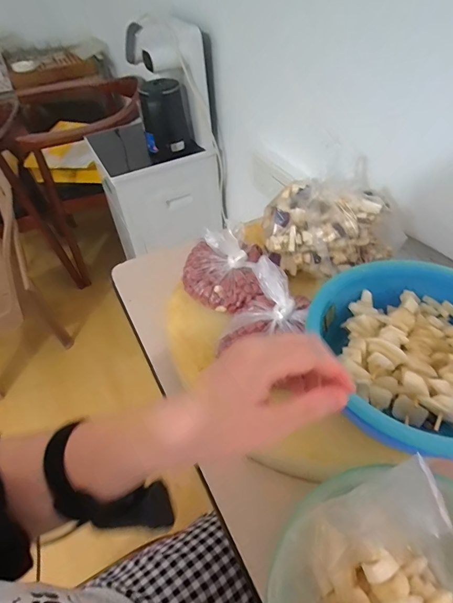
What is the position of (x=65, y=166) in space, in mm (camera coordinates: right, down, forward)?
(-632, -529, 1447)

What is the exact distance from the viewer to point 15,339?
4.794ft

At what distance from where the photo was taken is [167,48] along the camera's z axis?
929mm

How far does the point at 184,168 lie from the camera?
3.514ft

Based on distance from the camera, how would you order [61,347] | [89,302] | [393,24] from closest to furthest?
1. [393,24]
2. [61,347]
3. [89,302]

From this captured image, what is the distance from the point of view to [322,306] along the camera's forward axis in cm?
40.0

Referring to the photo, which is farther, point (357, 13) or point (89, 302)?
point (89, 302)

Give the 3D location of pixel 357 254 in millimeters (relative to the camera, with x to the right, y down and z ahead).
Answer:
(179, -65, 504)

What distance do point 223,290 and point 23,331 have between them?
1260 mm

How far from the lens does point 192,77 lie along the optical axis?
3.182ft

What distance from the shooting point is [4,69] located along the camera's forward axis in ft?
6.160

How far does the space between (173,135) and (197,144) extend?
8.0 cm

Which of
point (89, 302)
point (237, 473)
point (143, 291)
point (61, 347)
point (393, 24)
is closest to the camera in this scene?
point (237, 473)

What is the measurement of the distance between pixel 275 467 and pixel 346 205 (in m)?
0.336

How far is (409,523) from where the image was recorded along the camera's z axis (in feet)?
0.716

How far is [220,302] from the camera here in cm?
48.1

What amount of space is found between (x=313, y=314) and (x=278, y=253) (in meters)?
0.153

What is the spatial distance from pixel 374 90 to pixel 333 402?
120.4 centimetres

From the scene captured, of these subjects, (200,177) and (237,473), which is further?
(200,177)

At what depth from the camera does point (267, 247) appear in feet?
1.682

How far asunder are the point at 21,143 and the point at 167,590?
1.406 meters

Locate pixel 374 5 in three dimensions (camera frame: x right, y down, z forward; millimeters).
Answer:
(401, -804, 1000)

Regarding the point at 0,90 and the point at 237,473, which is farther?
the point at 0,90
